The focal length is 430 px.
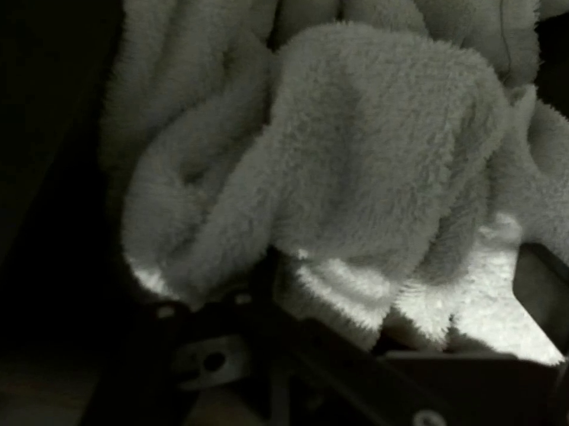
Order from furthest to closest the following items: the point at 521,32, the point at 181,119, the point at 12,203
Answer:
the point at 521,32 → the point at 181,119 → the point at 12,203

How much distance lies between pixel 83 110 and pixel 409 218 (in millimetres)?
95

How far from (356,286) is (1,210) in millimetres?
94

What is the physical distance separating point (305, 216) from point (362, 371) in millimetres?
54

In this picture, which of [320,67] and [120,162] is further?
[120,162]

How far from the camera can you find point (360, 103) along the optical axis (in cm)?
12.1

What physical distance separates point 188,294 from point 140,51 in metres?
0.073

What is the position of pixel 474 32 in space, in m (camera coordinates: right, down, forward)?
(0.097, -0.092, 0.214)

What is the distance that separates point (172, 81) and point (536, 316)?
140mm

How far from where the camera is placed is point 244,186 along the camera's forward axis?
0.121 metres

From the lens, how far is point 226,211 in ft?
0.399

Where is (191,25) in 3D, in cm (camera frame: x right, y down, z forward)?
(-2.9, -5.9, 13.8)

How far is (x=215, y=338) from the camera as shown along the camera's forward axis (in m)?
0.113

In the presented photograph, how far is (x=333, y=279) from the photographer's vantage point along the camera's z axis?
0.131m

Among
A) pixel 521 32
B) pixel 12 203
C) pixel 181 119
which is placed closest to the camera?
pixel 12 203

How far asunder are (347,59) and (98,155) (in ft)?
0.268

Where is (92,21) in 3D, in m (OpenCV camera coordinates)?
(-0.052, -0.053, 0.124)

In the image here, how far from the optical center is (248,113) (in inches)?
5.37

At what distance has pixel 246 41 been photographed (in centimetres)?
14.9

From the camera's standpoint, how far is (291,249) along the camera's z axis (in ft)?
0.423

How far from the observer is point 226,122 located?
13.4cm

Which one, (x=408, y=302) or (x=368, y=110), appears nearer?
(x=368, y=110)
